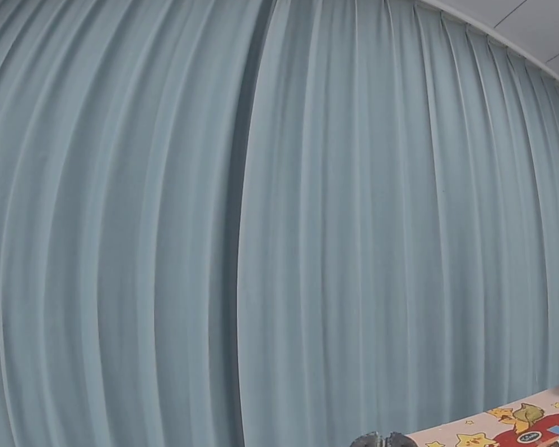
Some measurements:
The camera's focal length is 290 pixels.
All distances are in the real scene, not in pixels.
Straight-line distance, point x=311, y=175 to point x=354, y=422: 924 millimeters.
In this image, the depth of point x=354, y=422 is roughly 866 millimeters.
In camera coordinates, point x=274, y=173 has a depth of 1108 millimeters.
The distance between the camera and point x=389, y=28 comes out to 1418 millimeters.
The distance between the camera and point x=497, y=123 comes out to 1363 millimeters.
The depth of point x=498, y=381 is 968 millimeters.
